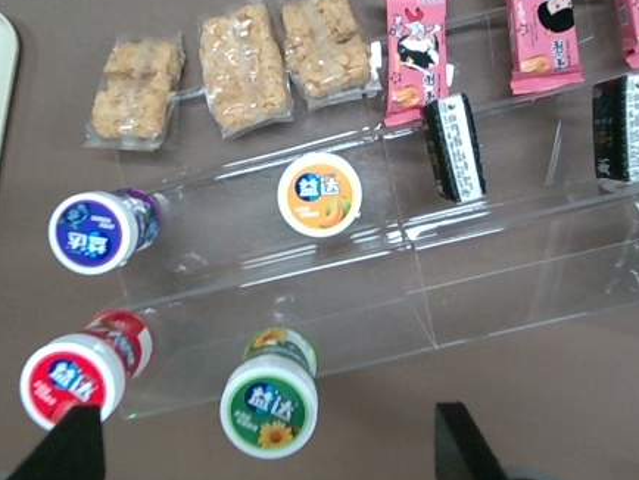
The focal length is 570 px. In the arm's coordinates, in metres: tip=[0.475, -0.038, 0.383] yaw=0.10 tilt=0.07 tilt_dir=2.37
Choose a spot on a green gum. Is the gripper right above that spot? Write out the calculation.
Green gum: pixel (271, 401)
Spot straight below the gripper: (321, 241)
Offset right in the image ≈ -0.021 m
Offset up in the image ≈ -0.061 m
Image right, in the arm's axes = (cos(yaw), sin(yaw)) = (cos(0.10), sin(0.10)) = (0.995, 0.100)
Image up, in the arm's axes = (-sin(yaw), cos(yaw)) = (-0.100, 0.995)
Move = offset right × image right + offset up × image up = -0.021 × (0.995, 0.100) + (-0.061) × (-0.100, 0.995) = (-0.015, -0.063) m
Target = tip + move = (0.475, -0.038) + (-0.015, -0.063) = (0.460, -0.101) m
Length of the move = √((-0.015)² + (-0.063)²) = 0.065 m
Lined up (within 0.02 m)? 0.065 ≥ 0.02, so no
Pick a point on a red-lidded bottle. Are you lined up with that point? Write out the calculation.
Red-lidded bottle: pixel (71, 379)
Spot straight below the gripper: (321, 241)
Offset right in the image ≈ -0.133 m
Offset up in the image ≈ -0.048 m
Image right, in the arm's axes = (cos(yaw), sin(yaw)) = (cos(0.10), sin(0.10)) = (0.995, 0.100)
Image up, in the arm's axes = (-sin(yaw), cos(yaw)) = (-0.100, 0.995)
Move = offset right × image right + offset up × image up = -0.133 × (0.995, 0.100) + (-0.048) × (-0.100, 0.995) = (-0.128, -0.061) m
Target = tip + move = (0.475, -0.038) + (-0.128, -0.061) = (0.347, -0.099) m
Length of the move = √((-0.128)² + (-0.061)²) = 0.142 m
Lined up (within 0.02 m)? 0.142 ≥ 0.02, so no
